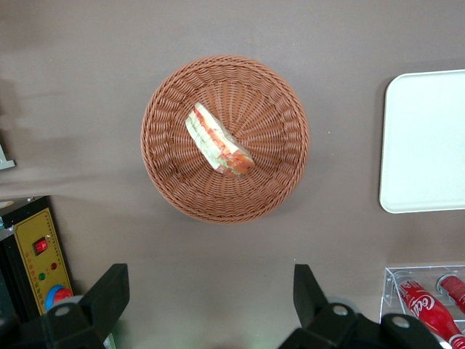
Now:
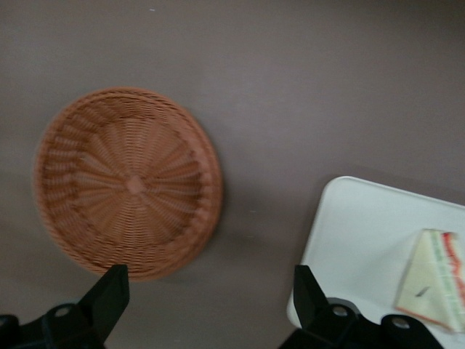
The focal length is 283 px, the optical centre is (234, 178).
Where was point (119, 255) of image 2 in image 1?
[232, 205]
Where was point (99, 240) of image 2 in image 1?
[209, 199]
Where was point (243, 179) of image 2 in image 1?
[314, 108]
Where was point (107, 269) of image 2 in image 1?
[229, 217]
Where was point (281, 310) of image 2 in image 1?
[374, 205]
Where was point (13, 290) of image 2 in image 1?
[148, 265]
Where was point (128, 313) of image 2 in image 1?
[249, 251]
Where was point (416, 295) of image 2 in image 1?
out of view
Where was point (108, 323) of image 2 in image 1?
on the gripper
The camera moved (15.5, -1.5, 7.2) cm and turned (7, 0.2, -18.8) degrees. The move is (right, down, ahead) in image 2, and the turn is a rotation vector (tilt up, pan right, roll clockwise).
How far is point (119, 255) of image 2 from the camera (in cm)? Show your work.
In image 1: (232, 205)
Lens distortion: small
With the camera's turn undone = (232, 205) rotated by (-7, -0.2, 18.8) degrees = (217, 238)
Disparity in x = 217 - 119 = 98 px
Pixels from centre = 217 - 234 = -17 px
Depth = (focal length * move right - pixels from centre * move ahead) / disparity = (283 * 15.5 - (-17) * 7.2) / 98 = (4386.5 - (-122.4)) / 98 = 4508.9 / 98 = 46.0 cm
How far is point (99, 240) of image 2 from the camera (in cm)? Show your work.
In image 1: (209, 199)
Lens distortion: small
With the camera's turn undone = (209, 199) rotated by (-7, -0.2, 18.8) degrees = (196, 224)
Disparity in x = 196 - 99 = 97 px
Pixels from centre = 196 - 234 = -38 px
Depth = (focal length * move right - pixels from centre * move ahead) / disparity = (283 * 15.5 - (-38) * 7.2) / 97 = (4386.5 - (-273.6)) / 97 = 4660.1 / 97 = 48.0 cm
